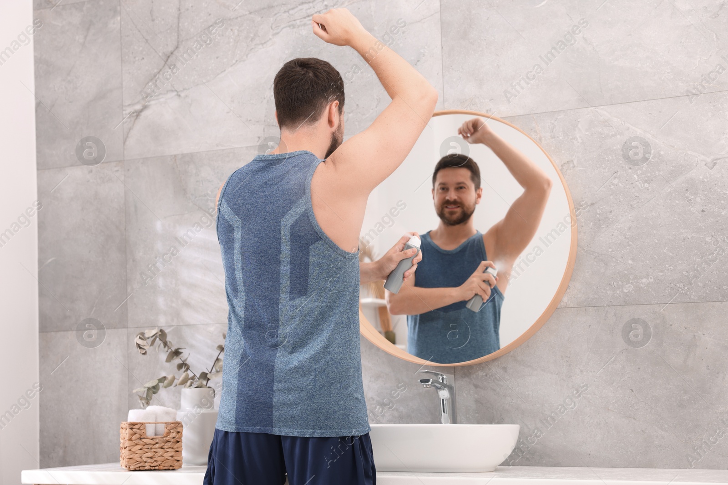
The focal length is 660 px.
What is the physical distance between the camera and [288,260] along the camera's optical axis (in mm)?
1018

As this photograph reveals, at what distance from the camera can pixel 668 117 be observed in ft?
5.14

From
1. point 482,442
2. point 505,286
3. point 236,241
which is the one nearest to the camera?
point 236,241

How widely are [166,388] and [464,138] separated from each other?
40.9 inches

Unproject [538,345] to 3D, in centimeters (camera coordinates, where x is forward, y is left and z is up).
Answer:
(161, -43, -25)

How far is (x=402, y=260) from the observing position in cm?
146

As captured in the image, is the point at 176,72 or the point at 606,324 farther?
the point at 176,72

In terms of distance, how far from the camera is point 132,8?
2041 mm

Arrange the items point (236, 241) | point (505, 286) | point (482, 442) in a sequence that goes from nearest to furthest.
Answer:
point (236, 241)
point (482, 442)
point (505, 286)

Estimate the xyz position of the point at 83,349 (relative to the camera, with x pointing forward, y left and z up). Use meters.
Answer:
(1.97, 0.84, -0.32)

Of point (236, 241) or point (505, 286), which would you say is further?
point (505, 286)

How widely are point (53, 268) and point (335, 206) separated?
1.37 metres

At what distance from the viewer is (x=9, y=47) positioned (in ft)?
6.77

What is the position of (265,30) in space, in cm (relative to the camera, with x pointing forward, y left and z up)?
(191, 28, 62)

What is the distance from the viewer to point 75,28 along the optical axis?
6.86 feet

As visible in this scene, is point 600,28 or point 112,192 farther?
point 112,192

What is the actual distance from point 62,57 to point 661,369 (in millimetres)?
1960

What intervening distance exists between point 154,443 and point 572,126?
1.29m

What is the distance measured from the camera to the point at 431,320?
1666mm

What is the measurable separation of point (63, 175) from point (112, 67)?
37cm

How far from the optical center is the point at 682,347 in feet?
4.95

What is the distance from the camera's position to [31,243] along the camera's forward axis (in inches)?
80.4

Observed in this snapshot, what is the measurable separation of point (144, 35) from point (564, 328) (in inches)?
59.2
